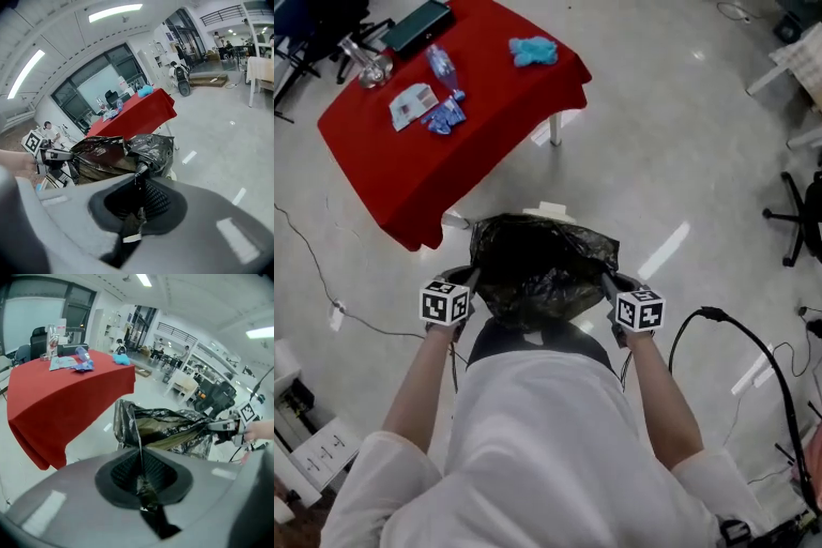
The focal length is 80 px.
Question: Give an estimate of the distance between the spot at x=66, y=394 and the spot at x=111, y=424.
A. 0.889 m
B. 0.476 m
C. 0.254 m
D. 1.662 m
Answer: A.

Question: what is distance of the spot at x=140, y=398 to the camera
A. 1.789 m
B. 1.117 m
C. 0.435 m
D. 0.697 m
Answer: A.

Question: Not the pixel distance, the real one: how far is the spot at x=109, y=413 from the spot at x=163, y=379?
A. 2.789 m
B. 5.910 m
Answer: A.

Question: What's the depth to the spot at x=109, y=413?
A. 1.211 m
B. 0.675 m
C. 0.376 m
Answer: A.

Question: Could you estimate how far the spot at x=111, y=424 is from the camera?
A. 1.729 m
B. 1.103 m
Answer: B.

